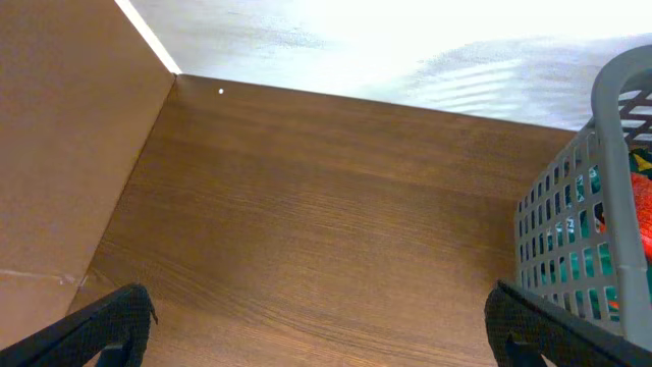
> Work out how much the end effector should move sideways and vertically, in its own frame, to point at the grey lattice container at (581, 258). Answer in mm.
Move the gripper 226 mm right and 115 mm down.
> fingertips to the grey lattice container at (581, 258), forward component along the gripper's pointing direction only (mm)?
About 162 mm along the axis.
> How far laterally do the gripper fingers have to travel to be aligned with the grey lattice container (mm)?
From here, 226 mm right.
